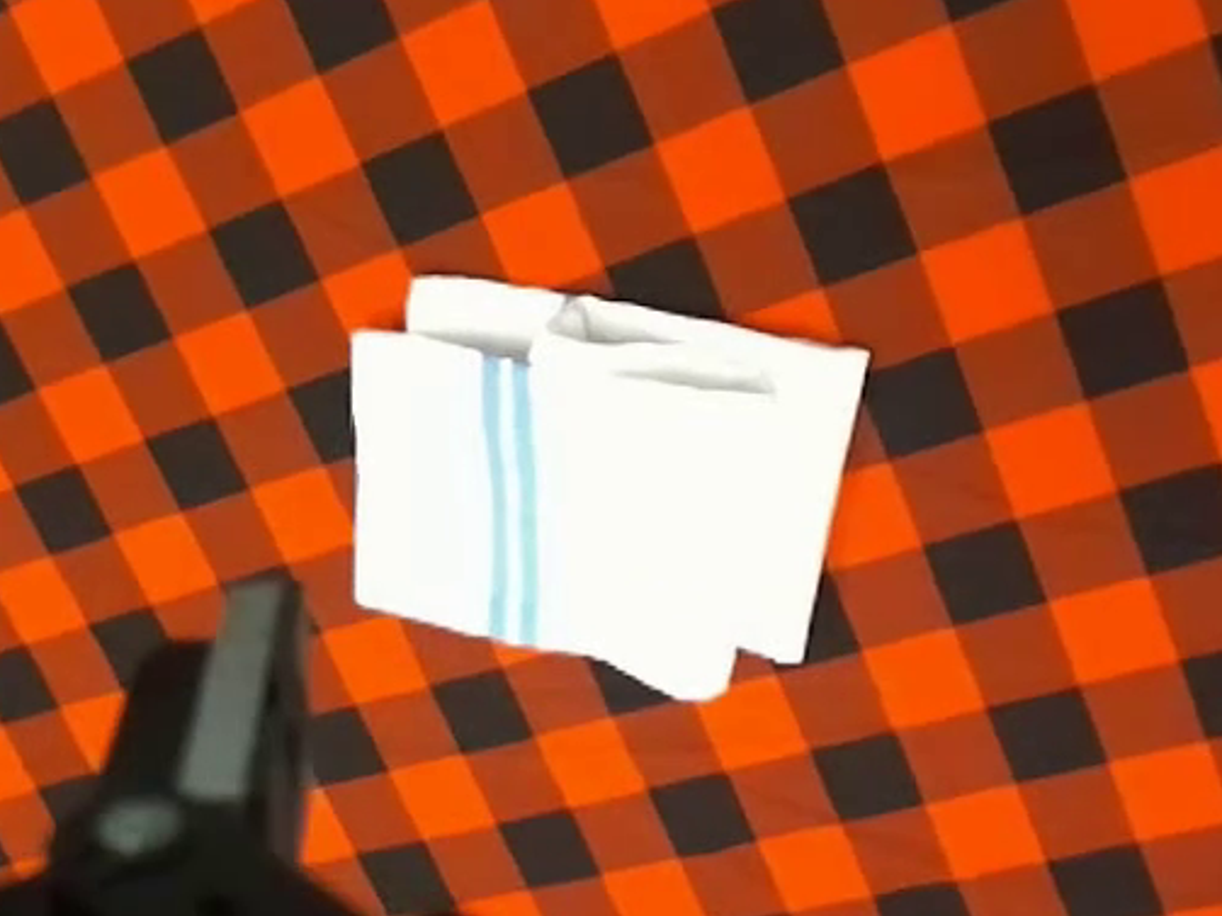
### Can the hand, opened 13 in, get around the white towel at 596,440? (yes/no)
yes

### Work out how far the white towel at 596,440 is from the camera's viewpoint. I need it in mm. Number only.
736

